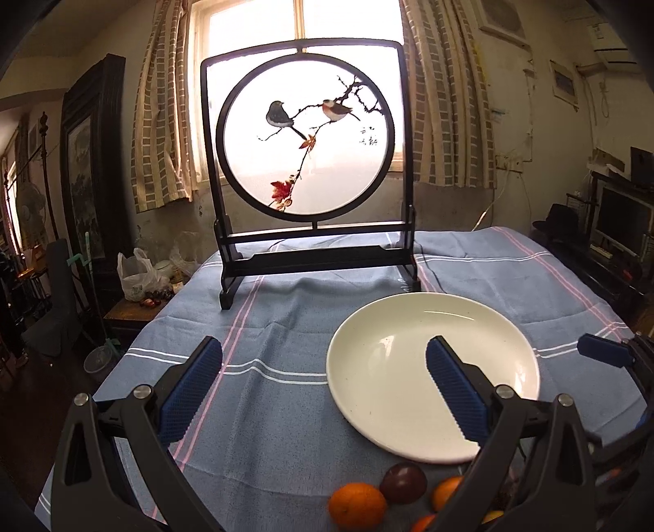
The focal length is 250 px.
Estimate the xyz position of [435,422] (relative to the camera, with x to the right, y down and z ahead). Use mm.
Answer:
(112, 152, 199)

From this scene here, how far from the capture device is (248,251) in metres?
0.603

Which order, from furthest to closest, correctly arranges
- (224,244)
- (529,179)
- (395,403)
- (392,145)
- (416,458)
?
(529,179) > (224,244) > (392,145) > (395,403) > (416,458)

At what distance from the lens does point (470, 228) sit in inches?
43.33

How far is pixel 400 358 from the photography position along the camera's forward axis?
28.6 centimetres

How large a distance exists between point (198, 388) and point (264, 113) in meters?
0.402

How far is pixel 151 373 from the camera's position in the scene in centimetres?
26.4

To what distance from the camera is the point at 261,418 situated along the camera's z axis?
0.734ft

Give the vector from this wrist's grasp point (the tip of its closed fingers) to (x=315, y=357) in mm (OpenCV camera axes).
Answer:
(-10, 79, 180)

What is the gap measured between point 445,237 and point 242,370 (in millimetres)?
598

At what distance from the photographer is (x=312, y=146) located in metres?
0.380

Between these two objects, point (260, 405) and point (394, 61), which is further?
point (394, 61)

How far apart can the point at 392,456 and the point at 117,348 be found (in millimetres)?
1704

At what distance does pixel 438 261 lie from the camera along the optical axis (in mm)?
519

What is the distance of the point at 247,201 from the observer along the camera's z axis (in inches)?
15.87

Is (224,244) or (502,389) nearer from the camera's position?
(502,389)

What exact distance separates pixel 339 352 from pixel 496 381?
0.645 feet

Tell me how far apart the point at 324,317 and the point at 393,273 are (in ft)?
0.615

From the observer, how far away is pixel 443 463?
0.455ft

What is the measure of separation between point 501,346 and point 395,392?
164 mm

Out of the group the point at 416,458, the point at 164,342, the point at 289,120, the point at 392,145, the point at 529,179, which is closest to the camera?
the point at 416,458

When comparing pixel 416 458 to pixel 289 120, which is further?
pixel 289 120

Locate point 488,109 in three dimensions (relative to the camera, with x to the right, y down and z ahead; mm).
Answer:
(689, -667, 721)

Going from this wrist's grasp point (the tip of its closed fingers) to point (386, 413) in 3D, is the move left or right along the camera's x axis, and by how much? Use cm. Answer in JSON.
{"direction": "right", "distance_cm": 6.4}

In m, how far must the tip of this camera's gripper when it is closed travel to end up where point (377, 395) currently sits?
0.160

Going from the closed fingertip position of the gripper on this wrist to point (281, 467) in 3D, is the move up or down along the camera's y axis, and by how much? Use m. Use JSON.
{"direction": "down", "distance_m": 0.146}

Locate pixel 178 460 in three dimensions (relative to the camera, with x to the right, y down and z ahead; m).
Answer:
(-0.146, 0.193, 0.165)
